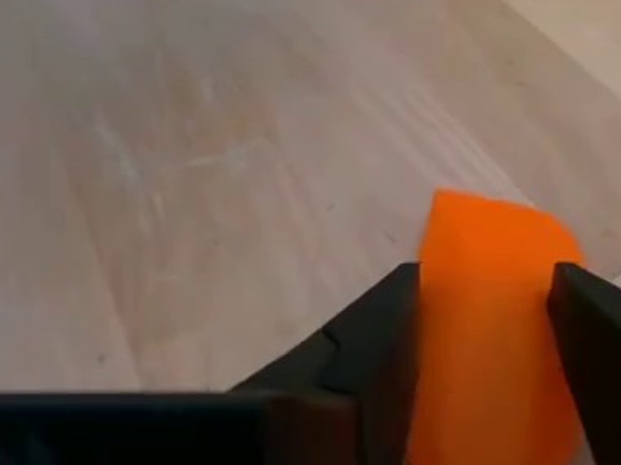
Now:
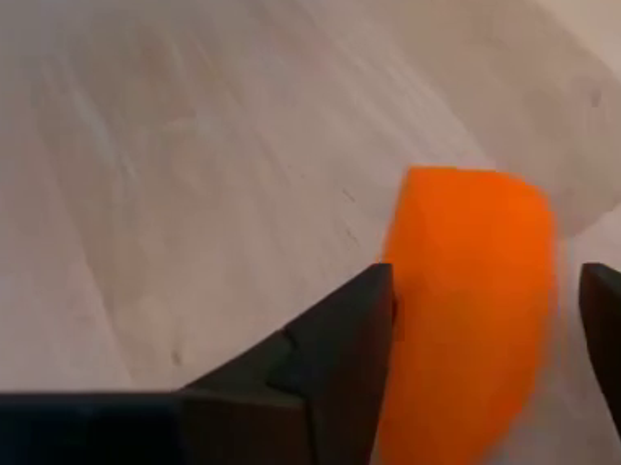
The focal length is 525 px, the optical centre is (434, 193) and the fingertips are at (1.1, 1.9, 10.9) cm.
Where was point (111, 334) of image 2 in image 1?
[135, 373]
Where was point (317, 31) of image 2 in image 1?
[344, 69]
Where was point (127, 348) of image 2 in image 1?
[152, 385]
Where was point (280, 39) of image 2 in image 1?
[307, 75]
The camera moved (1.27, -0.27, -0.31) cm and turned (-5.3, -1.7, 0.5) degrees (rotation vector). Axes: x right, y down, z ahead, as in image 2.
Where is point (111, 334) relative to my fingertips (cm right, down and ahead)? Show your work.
Same point in image 1: (135, 373)
Lens distortion: small
Corrected for the turn = (135, 373) rotated by (5.3, 1.7, -0.5) degrees = (164, 320)
Parallax in x = 164 - 111 = 53 px
Pixels from centre = 164 - 434 = -270 px
Depth = (focal length · move right - pixels from centre · move ahead) / parallax = (525 · 1.27 - (-270) · (-0.31)) / 53 = (666.75 - 83.7) / 53 = 583.05 / 53 = 11.0 cm
Right of the camera = (x - centre x) · depth / focal length = (111 - 434) · 11.0 / 525 = -6.8 cm
Down from the camera = (y - centre y) · depth / focal length = (334 - 193) · 11.0 / 525 = 3.0 cm
From the fingertips = (right, down, depth) - fingertips = (-6.8, 3.0, 11.0) - (1.1, 1.9, 10.9) = (-7.9, 1.1, 0.1) cm
Between the fingers? no
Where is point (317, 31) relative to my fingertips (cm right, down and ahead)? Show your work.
Same point in image 1: (344, 69)
Lens distortion: small
Corrected for the turn = (344, 69) rotated by (5.3, 1.7, -0.5) degrees = (356, 18)
Parallax in x = 356 - 317 = 39 px
Pixels from centre = 356 - 434 = -78 px
Depth = (focal length · move right - pixels from centre · move ahead) / parallax = (525 · 1.27 - (-78) · (-0.31)) / 39 = (666.75 - 24.18) / 39 = 642.57 / 39 = 16.5 cm
Right of the camera = (x - centre x) · depth / focal length = (317 - 434) · 16.5 / 525 = -3.7 cm
Down from the camera = (y - centre y) · depth / focal length = (31 - 193) · 16.5 / 525 = -5.1 cm
From the fingertips = (right, down, depth) - fingertips = (-3.7, -5.1, 16.5) - (1.1, 1.9, 10.9) = (-4.8, -7.0, 5.6) cm
Between the fingers? no
